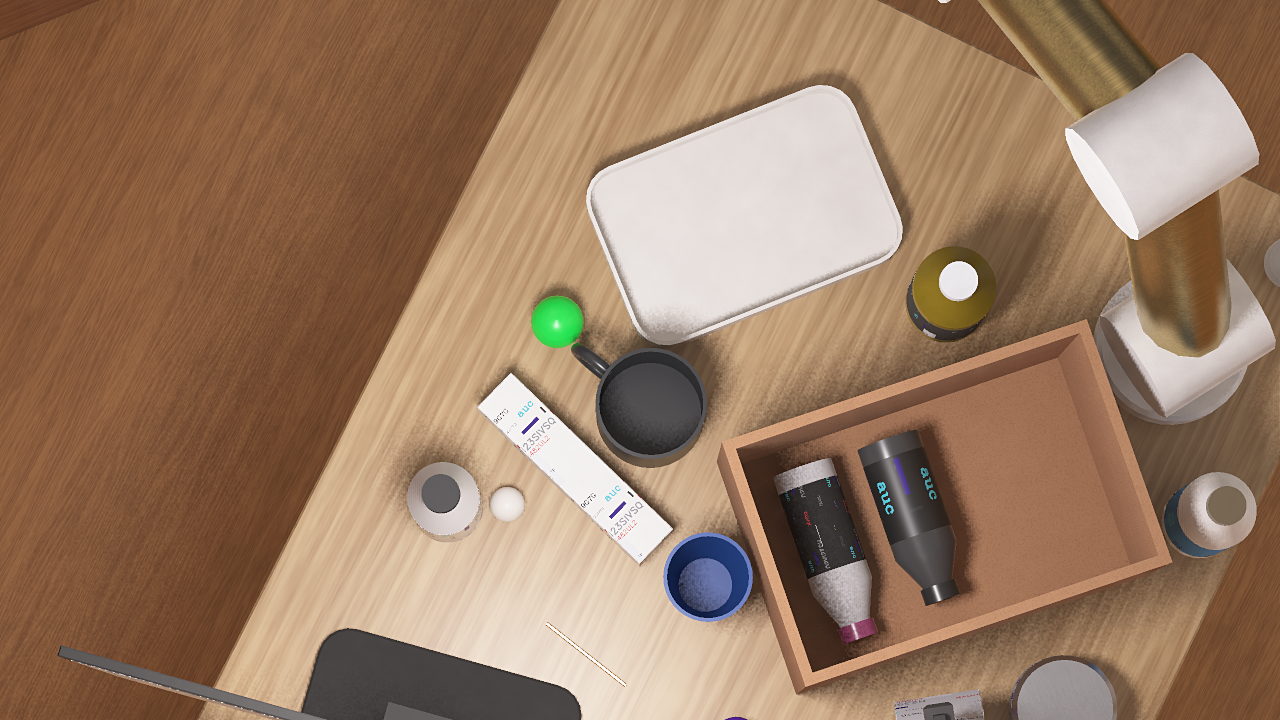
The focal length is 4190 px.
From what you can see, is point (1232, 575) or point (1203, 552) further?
point (1232, 575)

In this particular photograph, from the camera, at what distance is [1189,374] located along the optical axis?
3.272 meters

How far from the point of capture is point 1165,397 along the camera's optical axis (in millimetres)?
3276

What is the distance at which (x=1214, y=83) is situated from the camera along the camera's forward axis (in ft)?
9.729

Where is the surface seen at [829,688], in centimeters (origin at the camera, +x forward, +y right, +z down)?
(339.4, 15.4, 26.6)

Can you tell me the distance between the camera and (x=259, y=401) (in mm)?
4086

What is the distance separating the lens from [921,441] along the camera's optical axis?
3380 mm

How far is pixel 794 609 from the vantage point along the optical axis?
3399 mm

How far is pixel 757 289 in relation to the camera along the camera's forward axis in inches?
134.98

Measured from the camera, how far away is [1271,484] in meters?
4.082

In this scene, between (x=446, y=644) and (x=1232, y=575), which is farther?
(x=1232, y=575)

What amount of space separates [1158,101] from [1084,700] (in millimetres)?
601

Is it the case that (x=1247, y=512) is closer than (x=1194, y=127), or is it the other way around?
(x=1194, y=127)

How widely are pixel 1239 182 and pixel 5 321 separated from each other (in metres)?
1.294

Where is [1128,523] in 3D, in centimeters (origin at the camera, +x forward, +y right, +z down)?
(333.9, 38.9, 13.0)

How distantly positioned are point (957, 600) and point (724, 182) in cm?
39.1

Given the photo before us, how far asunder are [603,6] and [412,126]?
0.691m
